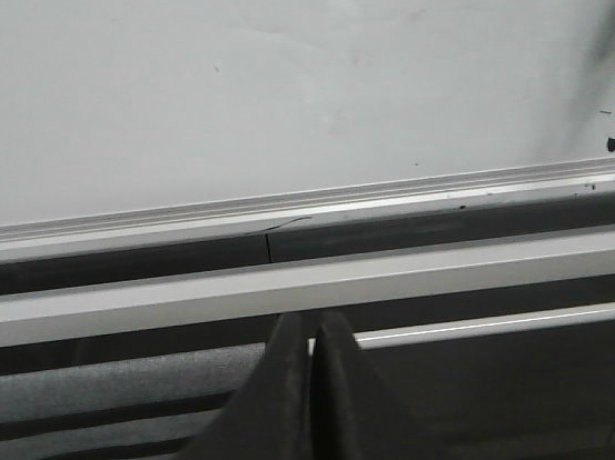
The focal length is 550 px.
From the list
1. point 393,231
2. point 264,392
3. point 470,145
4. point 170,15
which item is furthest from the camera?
point 393,231

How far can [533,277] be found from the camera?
0.293 metres

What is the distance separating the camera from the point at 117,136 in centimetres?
23.1

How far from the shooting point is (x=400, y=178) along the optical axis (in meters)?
0.253

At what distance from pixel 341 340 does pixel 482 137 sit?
0.171 m

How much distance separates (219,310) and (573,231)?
187 millimetres

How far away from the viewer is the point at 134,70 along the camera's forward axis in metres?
0.214

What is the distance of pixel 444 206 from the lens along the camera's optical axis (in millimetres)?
262

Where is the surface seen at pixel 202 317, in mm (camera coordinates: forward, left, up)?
(296, 56, -46)

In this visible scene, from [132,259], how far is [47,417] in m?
0.134

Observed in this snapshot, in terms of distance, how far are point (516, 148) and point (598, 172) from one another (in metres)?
0.046

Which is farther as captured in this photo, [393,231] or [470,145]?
[393,231]

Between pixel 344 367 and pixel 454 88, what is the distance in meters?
0.168

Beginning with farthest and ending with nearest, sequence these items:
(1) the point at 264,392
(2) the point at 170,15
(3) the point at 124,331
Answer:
(3) the point at 124,331 > (2) the point at 170,15 > (1) the point at 264,392

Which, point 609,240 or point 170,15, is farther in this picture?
point 609,240

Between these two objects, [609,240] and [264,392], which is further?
[609,240]

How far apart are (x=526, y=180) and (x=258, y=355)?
177mm

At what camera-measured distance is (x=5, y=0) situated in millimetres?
196

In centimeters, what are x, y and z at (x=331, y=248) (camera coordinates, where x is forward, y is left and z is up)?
(28.0, -1.2, -0.9)

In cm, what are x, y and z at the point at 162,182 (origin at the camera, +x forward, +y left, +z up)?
(24.6, 6.5, 2.1)

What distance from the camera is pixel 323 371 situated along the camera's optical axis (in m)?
0.092

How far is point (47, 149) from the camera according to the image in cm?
23.3

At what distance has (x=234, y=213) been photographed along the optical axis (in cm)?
26.0
